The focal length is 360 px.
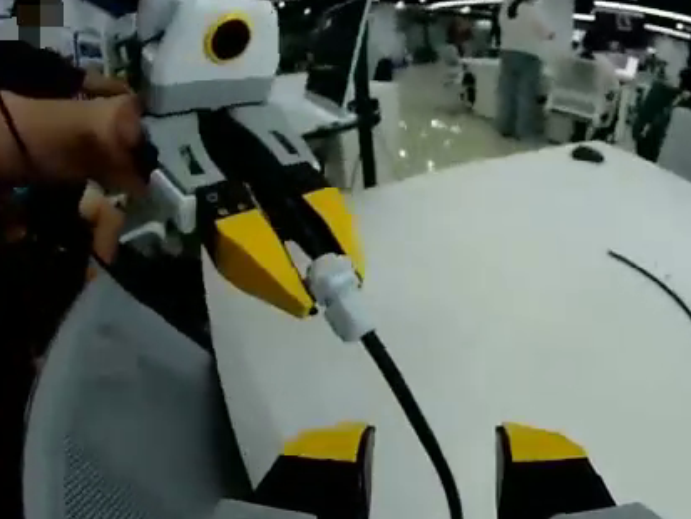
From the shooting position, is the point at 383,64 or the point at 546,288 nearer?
the point at 546,288

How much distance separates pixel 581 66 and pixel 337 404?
3052 mm

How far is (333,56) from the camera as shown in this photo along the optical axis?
0.65 metres

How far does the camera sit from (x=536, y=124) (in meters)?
2.95

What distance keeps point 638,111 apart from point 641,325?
2589 millimetres

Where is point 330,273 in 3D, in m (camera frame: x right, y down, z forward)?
(-0.006, 0.005, 0.131)

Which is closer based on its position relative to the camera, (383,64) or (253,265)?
(253,265)

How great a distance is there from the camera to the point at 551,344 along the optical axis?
0.33 m

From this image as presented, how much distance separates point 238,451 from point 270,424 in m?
0.05

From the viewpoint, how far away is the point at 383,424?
29.1 cm

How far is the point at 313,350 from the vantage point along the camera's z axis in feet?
1.23

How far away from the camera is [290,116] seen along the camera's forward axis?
0.70 metres

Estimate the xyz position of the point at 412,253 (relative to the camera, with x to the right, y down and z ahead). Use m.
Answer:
(0.095, -0.008, 0.501)

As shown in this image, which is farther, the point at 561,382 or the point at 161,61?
the point at 561,382

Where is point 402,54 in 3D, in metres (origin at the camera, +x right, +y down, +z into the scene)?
(0.770, -3.288, 4.958)

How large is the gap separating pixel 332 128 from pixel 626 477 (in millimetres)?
653

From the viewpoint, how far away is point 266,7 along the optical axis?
16.1 cm

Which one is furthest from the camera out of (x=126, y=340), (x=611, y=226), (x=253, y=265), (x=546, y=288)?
(x=611, y=226)

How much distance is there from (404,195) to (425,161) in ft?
7.93

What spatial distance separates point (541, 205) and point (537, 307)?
0.960ft

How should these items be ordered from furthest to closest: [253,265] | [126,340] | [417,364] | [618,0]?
1. [618,0]
2. [417,364]
3. [126,340]
4. [253,265]

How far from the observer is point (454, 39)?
4668mm

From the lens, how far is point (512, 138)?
3232 millimetres
